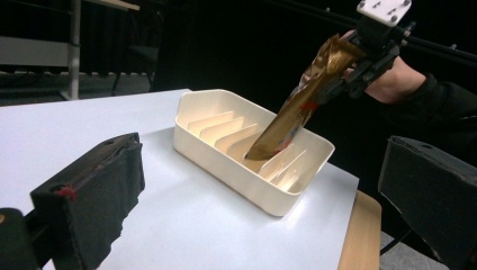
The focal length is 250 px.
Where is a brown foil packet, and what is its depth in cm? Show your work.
Position in the image: (339, 53)
Endpoints: (250, 159), (349, 43)
Apparent span = sqrt((349 - 250)^2 + (159 - 43)^2) = 153 px
True span ≈ 20.7 cm
Distance = focal length * true span / apparent span = 250 * 20.7 / 153 = 33.8 cm
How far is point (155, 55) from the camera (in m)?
1.759
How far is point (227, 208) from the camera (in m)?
0.324
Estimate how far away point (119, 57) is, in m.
2.387
